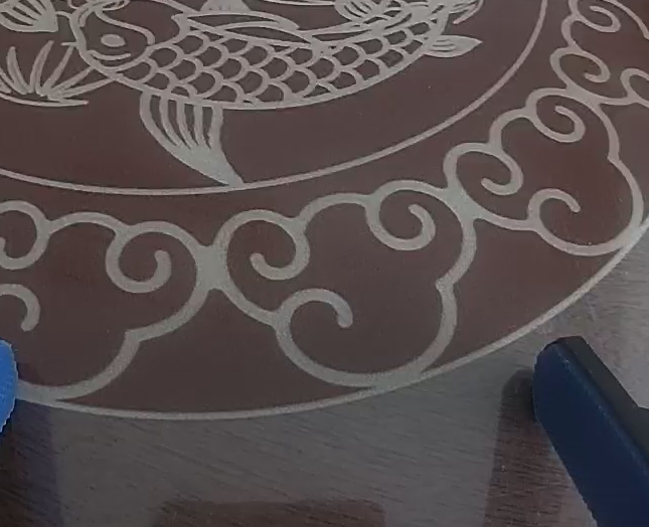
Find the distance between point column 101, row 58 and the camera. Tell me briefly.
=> Point column 101, row 58 sits 15.1 centimeters from the camera.
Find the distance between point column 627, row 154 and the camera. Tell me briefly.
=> Point column 627, row 154 sits 14.8 centimeters from the camera.
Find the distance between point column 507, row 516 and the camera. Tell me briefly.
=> Point column 507, row 516 sits 10.7 centimeters from the camera.
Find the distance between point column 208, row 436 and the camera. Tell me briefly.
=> Point column 208, row 436 sits 11.1 centimeters from the camera.
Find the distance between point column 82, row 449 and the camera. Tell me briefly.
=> Point column 82, row 449 sits 10.7 centimeters from the camera.
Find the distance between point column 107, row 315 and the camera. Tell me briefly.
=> Point column 107, row 315 sits 12.0 centimeters from the camera.
